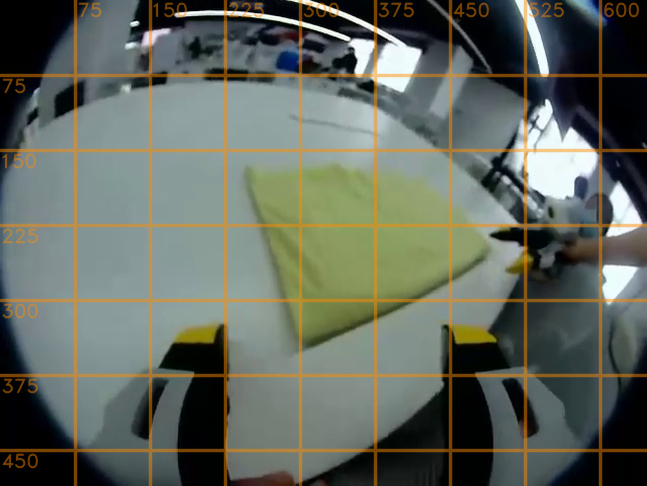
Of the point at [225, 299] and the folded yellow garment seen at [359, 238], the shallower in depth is the point at [225, 299].
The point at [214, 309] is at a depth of 13.4 centimeters.
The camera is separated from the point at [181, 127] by 30.4 centimeters.
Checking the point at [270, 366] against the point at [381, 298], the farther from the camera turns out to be the point at [381, 298].
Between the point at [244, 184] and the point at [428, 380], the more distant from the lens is the point at [244, 184].
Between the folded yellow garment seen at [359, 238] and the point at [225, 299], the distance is 14.9 centimeters.
